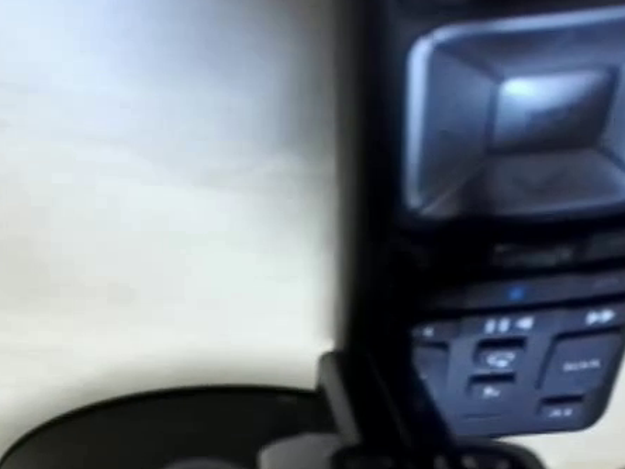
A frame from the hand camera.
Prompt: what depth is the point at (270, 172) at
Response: 168mm

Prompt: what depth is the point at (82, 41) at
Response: 143mm

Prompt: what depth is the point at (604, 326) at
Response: 163mm

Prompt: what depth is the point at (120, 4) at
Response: 139mm

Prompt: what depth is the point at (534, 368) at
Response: 171mm

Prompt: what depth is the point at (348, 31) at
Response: 116mm

